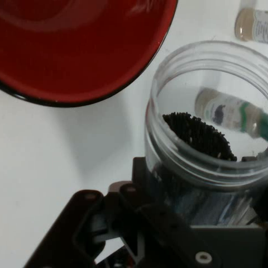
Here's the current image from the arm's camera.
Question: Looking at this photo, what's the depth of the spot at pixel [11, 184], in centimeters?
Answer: 26 centimeters

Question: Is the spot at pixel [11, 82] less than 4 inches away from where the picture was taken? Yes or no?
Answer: No

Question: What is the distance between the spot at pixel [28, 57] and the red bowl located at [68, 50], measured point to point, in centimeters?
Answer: 3 centimeters

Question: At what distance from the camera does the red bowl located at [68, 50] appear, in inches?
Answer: 9 inches

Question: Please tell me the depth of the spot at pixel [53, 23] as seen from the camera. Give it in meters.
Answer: 0.23 meters

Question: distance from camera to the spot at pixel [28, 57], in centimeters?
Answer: 21 centimeters

